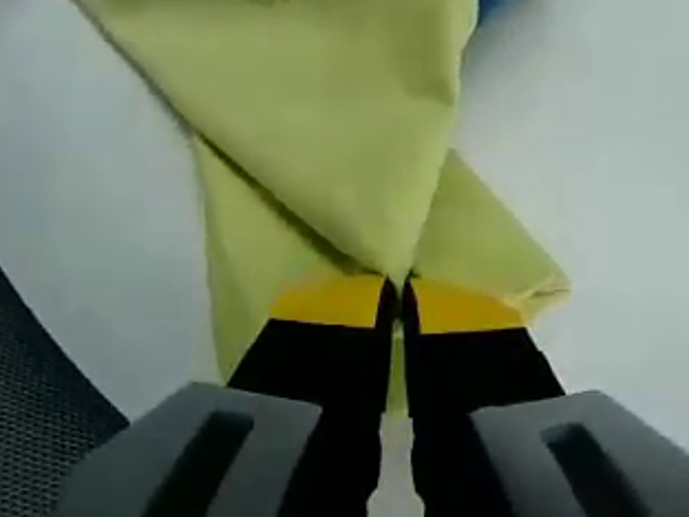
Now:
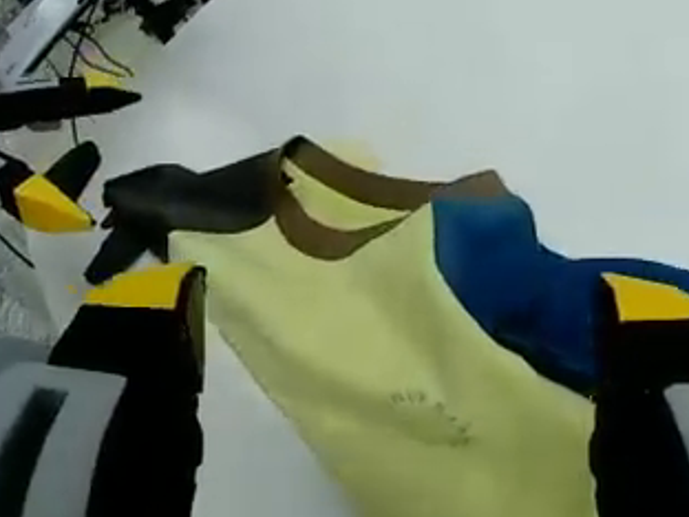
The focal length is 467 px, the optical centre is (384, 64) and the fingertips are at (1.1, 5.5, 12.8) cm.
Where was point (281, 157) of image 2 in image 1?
out of view
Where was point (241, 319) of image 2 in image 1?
out of view
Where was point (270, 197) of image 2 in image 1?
out of view
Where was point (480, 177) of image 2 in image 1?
out of view
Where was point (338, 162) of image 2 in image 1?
out of view
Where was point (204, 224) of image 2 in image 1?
out of view
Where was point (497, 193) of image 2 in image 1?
out of view
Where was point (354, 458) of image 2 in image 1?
[181, 59]
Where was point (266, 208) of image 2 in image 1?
out of view
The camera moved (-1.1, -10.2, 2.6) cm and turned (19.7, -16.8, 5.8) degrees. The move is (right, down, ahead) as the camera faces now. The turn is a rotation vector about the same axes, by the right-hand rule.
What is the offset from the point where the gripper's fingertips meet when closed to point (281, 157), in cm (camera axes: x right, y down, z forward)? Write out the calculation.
In image 1: out of view, so can't triangulate
Depth by eye ≈ 27.3 cm
Right of the camera ≈ -6.2 cm
Down from the camera ≈ 5.7 cm
From the fingertips = (right, down, depth) - fingertips = (-6.2, 5.7, 27.3) - (1.1, 5.5, 12.8) = (-7.3, 0.2, 14.5) cm
Between the fingers? no
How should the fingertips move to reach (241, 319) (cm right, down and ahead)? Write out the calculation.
In image 1: out of view, so can't triangulate
Depth by eye ≈ 20.2 cm
Right of the camera ≈ -7.2 cm
Down from the camera ≈ 12.8 cm
From the fingertips = (right, down, depth) - fingertips = (-7.2, 12.8, 20.2) - (1.1, 5.5, 12.8) = (-8.3, 7.3, 7.4) cm
Between the fingers? no
